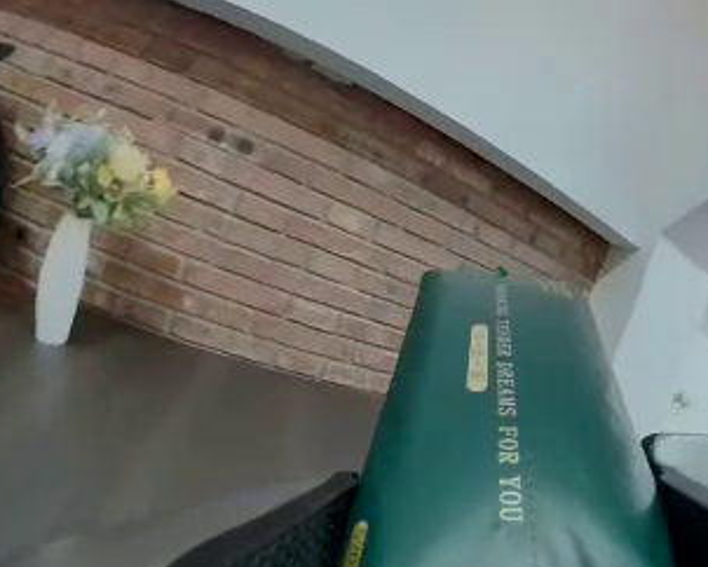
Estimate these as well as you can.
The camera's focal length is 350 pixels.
the camera and the packet @ (500,469) less than 13cm apart? Write 1 for yes and 0 for no.
1
the camera and the spot at (481,104) less than 40cm apart? Write 1 for yes and 0 for no.
0
the camera and the spot at (474,87) less than 50cm apart? Write 1 for yes and 0 for no.
0
the camera and the spot at (284,90) less than 100cm apart? Write 1 for yes and 0 for no.
1
the camera and the spot at (446,244) less than 140cm apart? Write 1 for yes and 0 for no.
1
